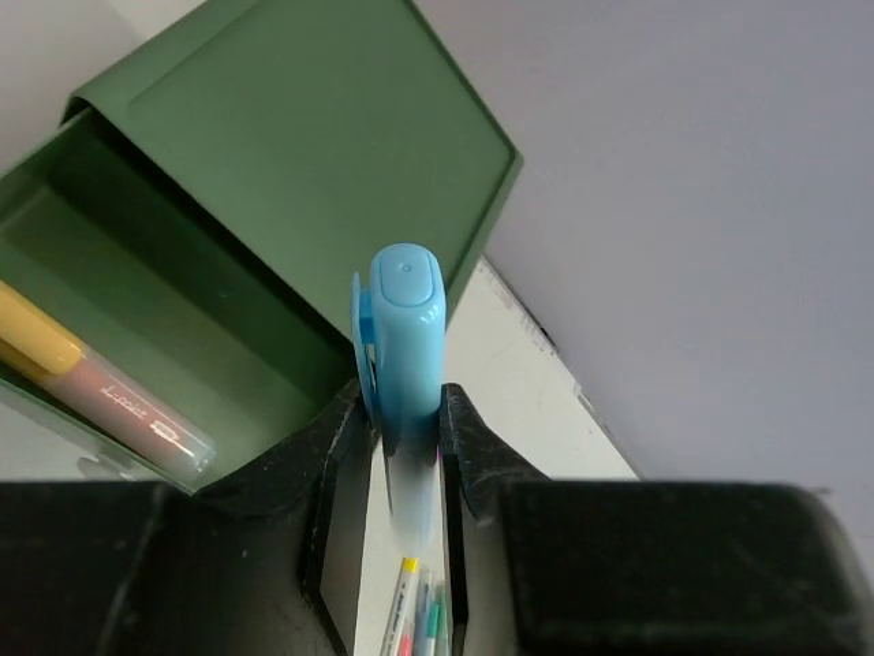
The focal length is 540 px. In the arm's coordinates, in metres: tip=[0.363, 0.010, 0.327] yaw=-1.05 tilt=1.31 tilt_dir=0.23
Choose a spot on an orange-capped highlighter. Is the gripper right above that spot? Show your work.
Orange-capped highlighter: at (37, 345)
Spot straight below the gripper: (185, 433)
Offset right in the picture: about -0.065 m
Offset up in the picture: about 0.029 m
Picture right, in the arm's axes = (cos(yaw), sin(yaw)) = (cos(-1.05), sin(-1.05)) = (0.498, -0.867)
Picture up, in the arm's axes = (-sin(yaw), cos(yaw)) = (0.867, 0.498)
Move = offset right * picture right + offset up * picture up = -0.065 * (0.498, -0.867) + 0.029 * (0.867, 0.498) = (-0.007, 0.071) m
Target = tip + move = (0.363, 0.010) + (-0.007, 0.071) = (0.356, 0.081) m
Length of the move = sqrt((-0.007)^2 + 0.071^2) = 0.071 m
Lined up (within 0.02 m)? 0.071 >= 0.02, so no
